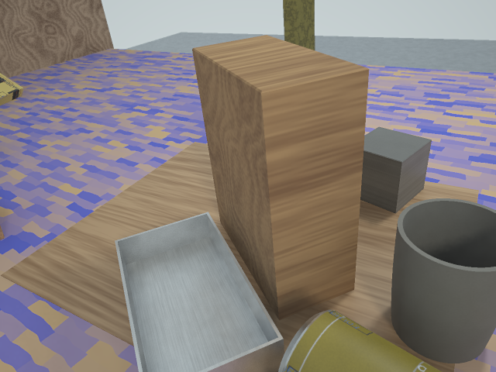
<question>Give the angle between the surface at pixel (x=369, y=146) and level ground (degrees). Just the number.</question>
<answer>1</answer>
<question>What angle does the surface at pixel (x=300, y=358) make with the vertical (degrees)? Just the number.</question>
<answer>53</answer>
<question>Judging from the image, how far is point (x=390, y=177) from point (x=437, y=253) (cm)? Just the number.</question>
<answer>9.5</answer>
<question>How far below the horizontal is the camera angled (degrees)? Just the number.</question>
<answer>31</answer>
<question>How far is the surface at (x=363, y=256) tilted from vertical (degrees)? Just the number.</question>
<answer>90</answer>
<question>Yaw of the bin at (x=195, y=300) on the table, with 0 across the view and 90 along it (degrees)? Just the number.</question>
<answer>67</answer>
